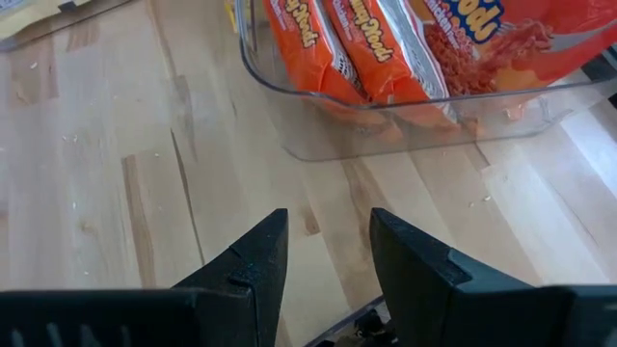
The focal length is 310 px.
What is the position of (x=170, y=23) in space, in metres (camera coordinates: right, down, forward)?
(-0.131, -0.144, 0.308)

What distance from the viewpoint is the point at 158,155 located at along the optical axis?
257 millimetres

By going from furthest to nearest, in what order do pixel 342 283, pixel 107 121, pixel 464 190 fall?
pixel 107 121
pixel 464 190
pixel 342 283

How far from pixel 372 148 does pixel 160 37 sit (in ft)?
0.743

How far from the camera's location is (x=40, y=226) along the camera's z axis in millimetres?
237

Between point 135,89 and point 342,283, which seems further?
point 135,89

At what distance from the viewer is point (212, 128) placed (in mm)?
265

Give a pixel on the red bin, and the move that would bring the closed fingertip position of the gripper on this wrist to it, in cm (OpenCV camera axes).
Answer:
(405, 140), offset (6.2, -4.2, 12.3)

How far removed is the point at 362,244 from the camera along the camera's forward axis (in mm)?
229

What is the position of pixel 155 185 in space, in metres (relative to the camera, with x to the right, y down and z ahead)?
(-0.117, 0.010, 0.248)

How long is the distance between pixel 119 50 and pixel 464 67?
0.298m

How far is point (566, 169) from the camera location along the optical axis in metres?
0.248

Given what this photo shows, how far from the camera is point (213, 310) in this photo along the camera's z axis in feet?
0.140

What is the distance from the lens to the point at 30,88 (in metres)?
0.283

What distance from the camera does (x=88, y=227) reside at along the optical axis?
236 mm

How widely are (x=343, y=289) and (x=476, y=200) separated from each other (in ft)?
0.397

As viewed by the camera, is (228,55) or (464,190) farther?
(228,55)

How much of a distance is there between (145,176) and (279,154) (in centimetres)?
10.7
